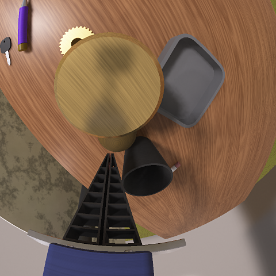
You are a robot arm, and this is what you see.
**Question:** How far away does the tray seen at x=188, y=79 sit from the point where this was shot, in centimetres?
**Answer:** 18.0 cm

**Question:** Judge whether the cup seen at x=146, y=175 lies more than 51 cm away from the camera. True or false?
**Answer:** false

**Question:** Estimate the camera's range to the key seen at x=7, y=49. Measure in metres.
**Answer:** 0.091 m

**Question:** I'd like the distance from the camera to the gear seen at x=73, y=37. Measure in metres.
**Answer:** 0.107 m

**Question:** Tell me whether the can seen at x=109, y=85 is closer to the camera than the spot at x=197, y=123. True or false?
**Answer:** true

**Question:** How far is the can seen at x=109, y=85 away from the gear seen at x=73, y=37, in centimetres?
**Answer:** 11.2 cm

